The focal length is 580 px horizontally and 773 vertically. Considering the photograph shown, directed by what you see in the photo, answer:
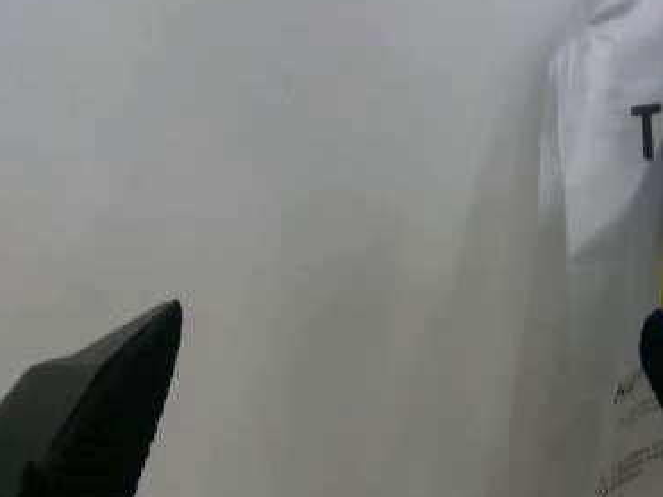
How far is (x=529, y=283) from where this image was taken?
18.72 inches

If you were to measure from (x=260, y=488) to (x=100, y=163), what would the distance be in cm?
25.1

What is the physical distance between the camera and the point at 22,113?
0.486m

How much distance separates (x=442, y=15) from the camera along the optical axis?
46.3 centimetres

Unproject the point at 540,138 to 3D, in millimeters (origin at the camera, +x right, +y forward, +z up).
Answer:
(166, 458, 64)

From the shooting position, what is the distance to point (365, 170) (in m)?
0.483

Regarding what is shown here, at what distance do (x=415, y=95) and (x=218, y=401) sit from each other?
0.259 meters

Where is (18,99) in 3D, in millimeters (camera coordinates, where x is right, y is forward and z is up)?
(-246, 485, 87)

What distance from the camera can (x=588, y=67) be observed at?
1.447 ft

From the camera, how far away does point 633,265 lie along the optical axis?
0.459m

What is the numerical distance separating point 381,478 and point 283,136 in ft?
0.800

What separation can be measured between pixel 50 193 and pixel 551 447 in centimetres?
45.6

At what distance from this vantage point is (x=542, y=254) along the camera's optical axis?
0.465 metres

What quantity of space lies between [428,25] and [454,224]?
0.120 meters

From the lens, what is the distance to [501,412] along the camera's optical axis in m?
0.499

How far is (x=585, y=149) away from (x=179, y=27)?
320 mm

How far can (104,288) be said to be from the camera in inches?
19.91

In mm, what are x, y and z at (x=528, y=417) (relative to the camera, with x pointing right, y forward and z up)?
(174, 495, -111)
